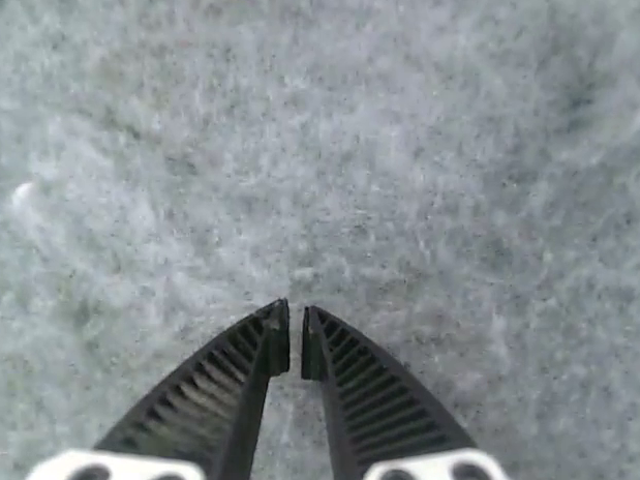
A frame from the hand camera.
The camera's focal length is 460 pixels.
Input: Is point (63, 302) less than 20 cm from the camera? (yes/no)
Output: Yes.
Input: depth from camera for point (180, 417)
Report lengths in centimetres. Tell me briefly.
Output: Looks like 8.7 cm.
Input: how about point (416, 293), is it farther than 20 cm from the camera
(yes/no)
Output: No.
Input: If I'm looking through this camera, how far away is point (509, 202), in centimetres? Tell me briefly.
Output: That's 13.5 cm.
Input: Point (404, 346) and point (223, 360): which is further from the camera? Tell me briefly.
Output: Point (404, 346), it's more distant.
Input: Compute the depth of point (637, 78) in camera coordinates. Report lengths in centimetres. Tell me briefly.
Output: 13.7 cm from the camera.
